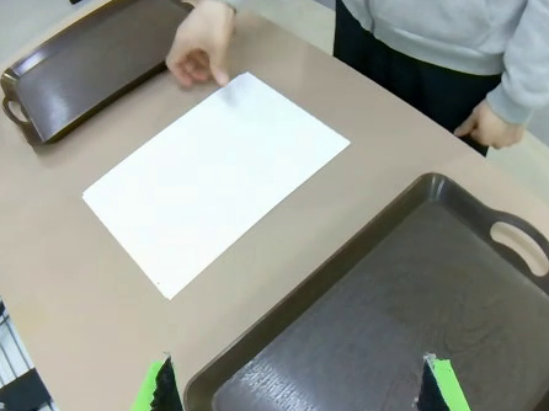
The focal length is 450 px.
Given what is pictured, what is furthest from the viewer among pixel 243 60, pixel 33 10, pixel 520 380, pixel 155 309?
pixel 33 10

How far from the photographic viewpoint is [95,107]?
0.642 metres

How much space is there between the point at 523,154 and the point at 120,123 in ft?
5.361

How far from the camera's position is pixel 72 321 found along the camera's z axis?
1.578 feet

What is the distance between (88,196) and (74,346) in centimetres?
20.8

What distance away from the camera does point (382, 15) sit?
24.92 inches

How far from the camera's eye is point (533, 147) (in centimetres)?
167.7

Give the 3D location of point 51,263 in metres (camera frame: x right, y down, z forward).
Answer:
(-0.291, 0.071, 0.526)

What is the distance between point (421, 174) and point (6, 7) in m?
3.557

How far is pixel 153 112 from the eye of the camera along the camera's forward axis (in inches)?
25.32

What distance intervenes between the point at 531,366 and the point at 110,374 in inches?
18.00

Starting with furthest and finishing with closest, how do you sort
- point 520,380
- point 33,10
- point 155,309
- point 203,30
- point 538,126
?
point 33,10
point 538,126
point 203,30
point 155,309
point 520,380

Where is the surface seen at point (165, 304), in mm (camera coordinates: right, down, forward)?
(-123, 110, 482)

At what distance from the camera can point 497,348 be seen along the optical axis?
1.340 ft

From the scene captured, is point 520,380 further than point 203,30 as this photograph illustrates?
No

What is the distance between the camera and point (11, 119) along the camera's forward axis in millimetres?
641

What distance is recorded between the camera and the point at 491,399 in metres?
0.381

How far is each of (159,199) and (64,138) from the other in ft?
0.733

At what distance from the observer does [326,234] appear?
1.665 feet

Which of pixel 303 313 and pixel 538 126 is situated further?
pixel 538 126

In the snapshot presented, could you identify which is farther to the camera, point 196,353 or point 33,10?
point 33,10

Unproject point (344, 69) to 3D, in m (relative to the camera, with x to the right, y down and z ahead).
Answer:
(0.104, -0.208, 0.653)

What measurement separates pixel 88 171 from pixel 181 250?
0.672 ft
